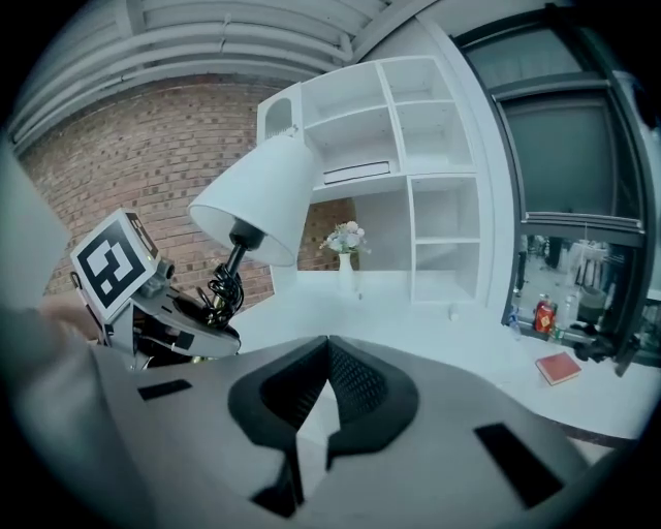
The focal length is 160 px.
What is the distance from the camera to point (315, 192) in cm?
67.6

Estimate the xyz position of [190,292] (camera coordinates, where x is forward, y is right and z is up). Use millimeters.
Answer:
(777, -894, -196)

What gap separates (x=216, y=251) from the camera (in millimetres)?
853

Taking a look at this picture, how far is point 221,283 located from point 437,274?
0.886 meters

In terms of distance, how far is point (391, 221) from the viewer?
1105mm

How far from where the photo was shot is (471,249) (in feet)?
1.701

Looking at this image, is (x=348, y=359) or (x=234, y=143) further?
(x=234, y=143)

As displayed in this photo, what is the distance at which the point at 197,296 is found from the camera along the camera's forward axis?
0.804 m

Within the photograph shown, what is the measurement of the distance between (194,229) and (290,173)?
992 mm

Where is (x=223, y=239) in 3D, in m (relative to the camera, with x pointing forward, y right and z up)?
(0.223, -0.176, 0.037)

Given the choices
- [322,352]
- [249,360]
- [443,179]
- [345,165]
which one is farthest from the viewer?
[345,165]

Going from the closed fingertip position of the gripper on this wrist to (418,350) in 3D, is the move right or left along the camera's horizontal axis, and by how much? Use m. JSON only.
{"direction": "right", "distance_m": 0.231}

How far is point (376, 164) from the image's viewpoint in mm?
534

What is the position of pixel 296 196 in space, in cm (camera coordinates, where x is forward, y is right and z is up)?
(18.1, -4.3, 8.0)

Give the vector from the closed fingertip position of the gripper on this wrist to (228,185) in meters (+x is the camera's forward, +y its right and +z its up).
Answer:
(0.029, -0.100, 0.133)

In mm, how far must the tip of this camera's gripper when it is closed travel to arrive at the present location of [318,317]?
493

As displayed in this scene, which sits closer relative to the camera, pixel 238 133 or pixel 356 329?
pixel 356 329

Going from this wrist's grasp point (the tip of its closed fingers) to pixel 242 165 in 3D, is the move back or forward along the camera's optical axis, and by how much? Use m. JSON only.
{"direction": "forward", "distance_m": 0.044}

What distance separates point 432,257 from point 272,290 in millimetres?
1077

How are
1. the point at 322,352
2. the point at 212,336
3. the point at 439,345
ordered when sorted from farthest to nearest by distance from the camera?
the point at 439,345 → the point at 212,336 → the point at 322,352

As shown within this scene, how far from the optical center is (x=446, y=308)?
494 millimetres

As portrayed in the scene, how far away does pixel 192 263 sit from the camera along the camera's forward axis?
778mm

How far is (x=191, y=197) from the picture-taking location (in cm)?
72.6

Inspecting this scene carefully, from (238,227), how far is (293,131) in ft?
2.333

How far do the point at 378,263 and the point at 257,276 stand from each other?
94.6cm

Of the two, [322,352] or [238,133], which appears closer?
[322,352]

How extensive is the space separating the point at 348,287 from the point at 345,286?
1.6 centimetres
